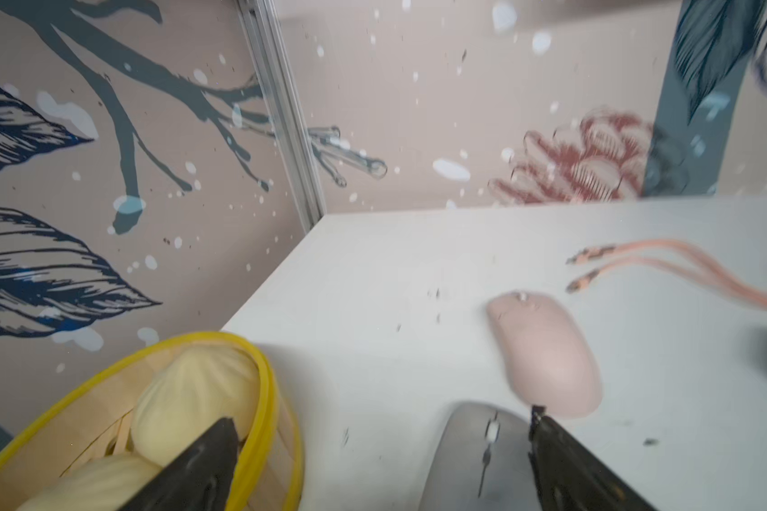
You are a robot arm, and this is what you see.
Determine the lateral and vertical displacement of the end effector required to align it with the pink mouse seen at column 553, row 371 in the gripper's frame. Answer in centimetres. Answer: The sideways and vertical offset from the gripper's axis to the pink mouse seen at column 553, row 371 is 11.8 centimetres right and 7.2 centimetres down.
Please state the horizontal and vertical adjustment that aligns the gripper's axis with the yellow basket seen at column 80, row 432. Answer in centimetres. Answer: Move the gripper 20.0 centimetres left and 10.0 centimetres down.
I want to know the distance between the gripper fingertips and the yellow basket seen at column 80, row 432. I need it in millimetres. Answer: Around 233 millimetres, I'd say.
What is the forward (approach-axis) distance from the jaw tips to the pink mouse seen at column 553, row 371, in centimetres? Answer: 9.1 centimetres ahead.
